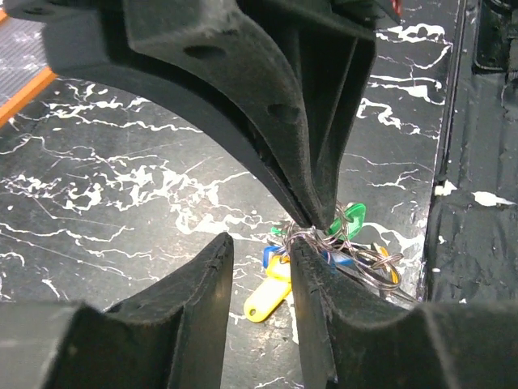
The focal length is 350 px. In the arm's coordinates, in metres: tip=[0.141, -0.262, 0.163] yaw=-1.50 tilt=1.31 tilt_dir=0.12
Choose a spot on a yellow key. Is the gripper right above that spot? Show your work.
Yellow key: at (269, 296)
Spot straight below the gripper: (260, 239)
Error right in the image: about -0.020 m, ignoring height (the point only appears right of the landing spot because of the viewpoint)
Error up in the image: about -0.001 m
Image right, in the arm's axes = (cos(yaw), sin(yaw)) = (cos(-1.50), sin(-1.50)) = (0.071, -0.997)
Image up, in the arm's axes = (-sin(yaw), cos(yaw)) = (0.997, 0.071)
Move = error right * image right + error up * image up = -0.020 * (0.071, -0.997) + (-0.001) * (0.997, 0.071) = (-0.002, 0.020) m
Target = tip + move = (0.141, -0.262) + (-0.002, 0.020) = (0.139, -0.242) m
Distance to move = sqrt((-0.002)^2 + 0.020^2) = 0.02010 m
Lined up (within 0.02 m)? 0.02010 >= 0.02, so no
